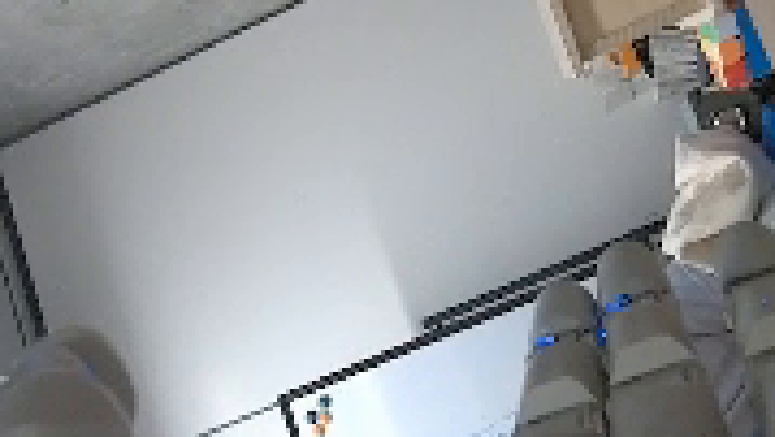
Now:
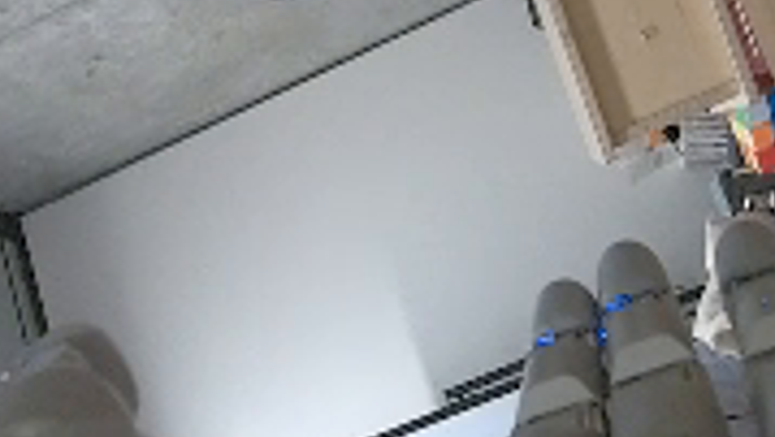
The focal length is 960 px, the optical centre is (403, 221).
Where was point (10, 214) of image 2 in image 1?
out of view
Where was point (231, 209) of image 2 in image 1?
[209, 142]
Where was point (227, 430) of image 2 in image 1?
[206, 362]
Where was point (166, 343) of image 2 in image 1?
[143, 276]
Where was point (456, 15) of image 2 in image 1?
out of view
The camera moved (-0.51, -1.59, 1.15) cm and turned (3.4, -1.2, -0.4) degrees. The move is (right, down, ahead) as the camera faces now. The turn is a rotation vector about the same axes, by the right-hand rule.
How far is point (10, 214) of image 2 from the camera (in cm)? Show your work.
Same point in image 1: out of view, so can't triangulate
Depth ≈ 266.9 cm
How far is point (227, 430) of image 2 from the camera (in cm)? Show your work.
Same point in image 1: (206, 362)
Lens distortion: small, but non-square pixels can throw off triangulation
Depth ≈ 247.8 cm
